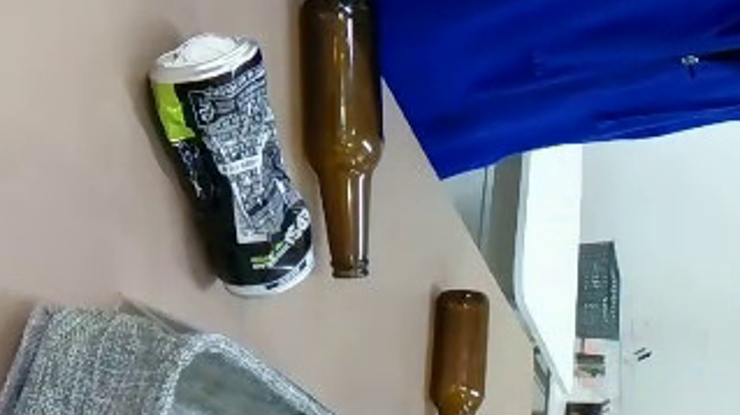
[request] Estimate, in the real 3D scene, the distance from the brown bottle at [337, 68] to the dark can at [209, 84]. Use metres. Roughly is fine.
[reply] Roughly 0.17 metres.
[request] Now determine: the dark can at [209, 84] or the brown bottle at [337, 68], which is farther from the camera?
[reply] That would be the brown bottle.
